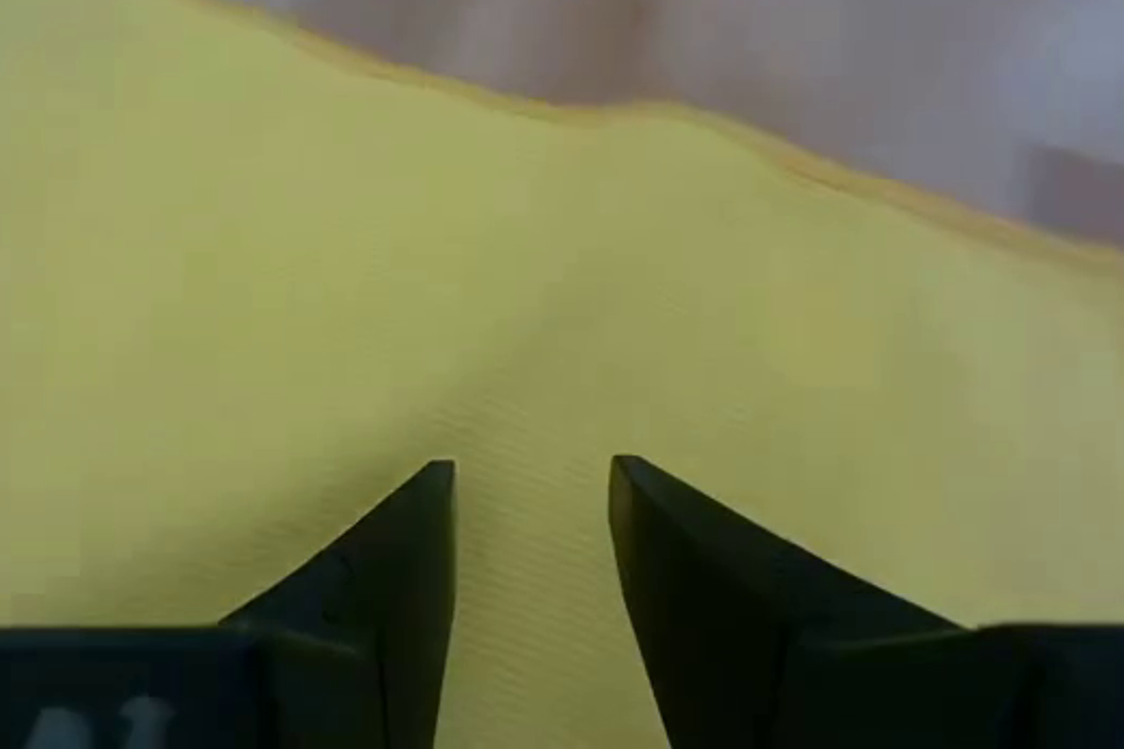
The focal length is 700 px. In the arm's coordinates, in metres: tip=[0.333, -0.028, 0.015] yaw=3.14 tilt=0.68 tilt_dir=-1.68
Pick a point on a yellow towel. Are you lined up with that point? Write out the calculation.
Yellow towel: pixel (197, 273)
Going straight down, the gripper lands at: (509, 510)
Error right in the image ≈ -0.063 m
Error up in the image ≈ 0.048 m
Image right, in the arm's axes = (cos(yaw), sin(yaw)) = (cos(3.14), sin(3.14)) = (-1.000, 0.002)
Image up, in the arm's axes = (-sin(yaw), cos(yaw)) = (-0.002, -1.000)
Move = error right * image right + error up * image up = -0.063 * (-1.000, 0.002) + 0.048 * (-0.002, -1.000) = (0.063, -0.048) m
New position = tip + move = (0.333, -0.028) + (0.063, -0.048) = (0.396, -0.076) m
Length of the move = sqrt(0.063^2 + (-0.048)^2) = 0.079 m
Lined up (within 0.02 m)? 0.079 >= 0.02, so no
